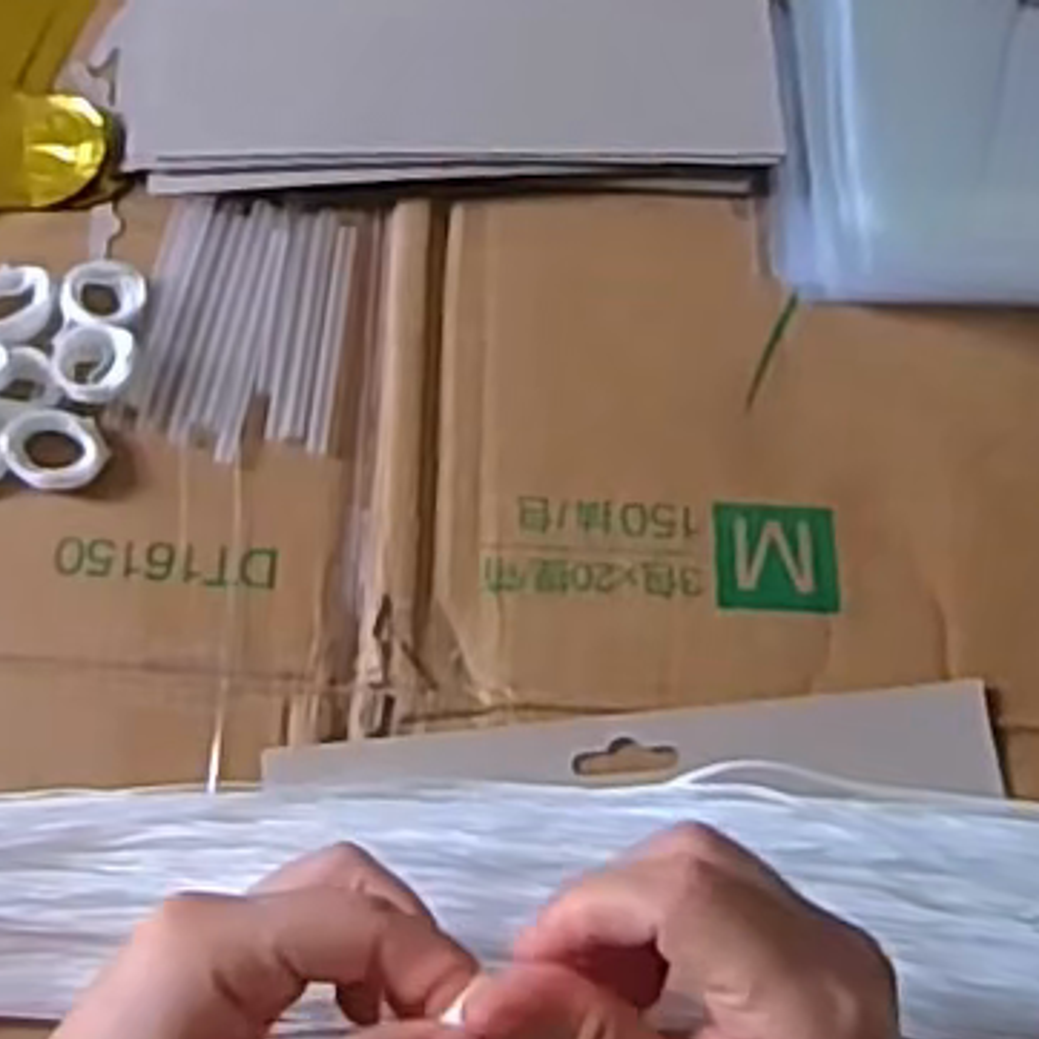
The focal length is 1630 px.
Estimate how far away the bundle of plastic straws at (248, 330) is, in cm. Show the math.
Endpoints: (264, 198), (221, 460)
Real size ≈ 8.0 cm
Apparent size = √((264 - 221)² + (460 - 198)²) = 266 px
Distance from the camera = focal length · real size / apparent size = 1630 · 8.0 / 266 = 49.0 cm
